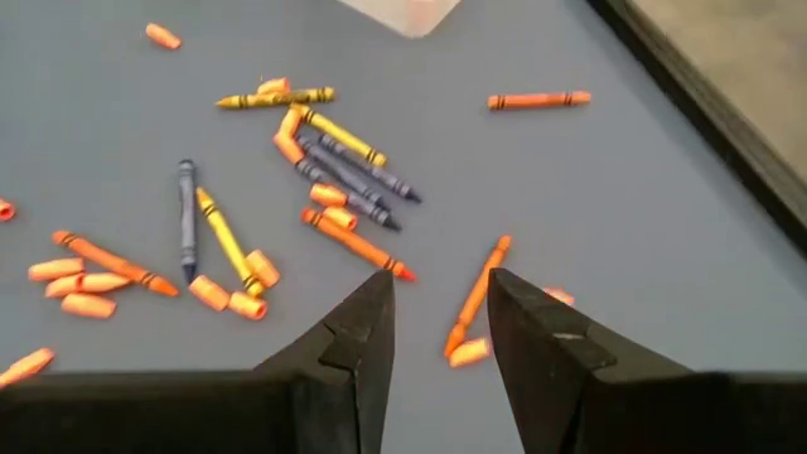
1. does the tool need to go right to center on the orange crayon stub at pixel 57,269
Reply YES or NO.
NO
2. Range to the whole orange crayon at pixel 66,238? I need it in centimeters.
26.6
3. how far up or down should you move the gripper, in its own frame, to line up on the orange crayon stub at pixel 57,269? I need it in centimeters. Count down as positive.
6.1
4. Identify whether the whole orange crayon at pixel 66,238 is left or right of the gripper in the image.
left
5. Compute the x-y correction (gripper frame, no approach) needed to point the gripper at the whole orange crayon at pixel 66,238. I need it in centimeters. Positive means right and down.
[-23.1, 4.7]
